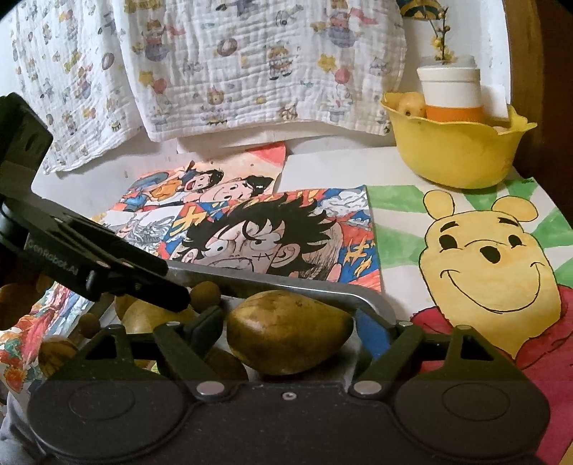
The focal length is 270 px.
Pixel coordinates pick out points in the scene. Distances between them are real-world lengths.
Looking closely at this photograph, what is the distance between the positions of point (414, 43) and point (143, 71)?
0.45 meters

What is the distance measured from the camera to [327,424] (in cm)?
4.4

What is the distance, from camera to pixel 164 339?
78 mm

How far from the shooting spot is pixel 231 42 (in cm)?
33.0

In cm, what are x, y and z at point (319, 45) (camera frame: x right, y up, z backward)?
(4.4, 29.9, -31.5)

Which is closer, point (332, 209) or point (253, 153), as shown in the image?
point (332, 209)

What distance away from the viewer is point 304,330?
0.14 meters

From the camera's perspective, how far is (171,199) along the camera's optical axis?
438 mm

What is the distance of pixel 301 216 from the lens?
0.31m

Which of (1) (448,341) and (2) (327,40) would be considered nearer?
(1) (448,341)

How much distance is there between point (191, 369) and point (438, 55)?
0.35 m

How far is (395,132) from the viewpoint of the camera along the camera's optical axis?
1.026 ft

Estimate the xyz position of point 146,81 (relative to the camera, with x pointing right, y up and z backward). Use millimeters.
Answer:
(-245, 282, -344)

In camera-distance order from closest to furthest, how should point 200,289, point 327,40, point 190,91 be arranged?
point 200,289 → point 327,40 → point 190,91

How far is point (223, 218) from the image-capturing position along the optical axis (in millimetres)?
344

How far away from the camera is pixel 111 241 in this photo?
19.4 centimetres

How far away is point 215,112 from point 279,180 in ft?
0.57

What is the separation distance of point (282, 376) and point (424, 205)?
0.25 meters

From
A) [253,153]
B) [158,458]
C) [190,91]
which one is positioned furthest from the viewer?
[253,153]

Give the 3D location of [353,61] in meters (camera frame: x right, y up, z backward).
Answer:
(0.094, 0.275, -0.320)

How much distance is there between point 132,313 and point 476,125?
337 mm

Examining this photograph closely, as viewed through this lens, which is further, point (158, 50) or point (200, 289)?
point (158, 50)

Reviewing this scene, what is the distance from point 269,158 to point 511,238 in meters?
0.40
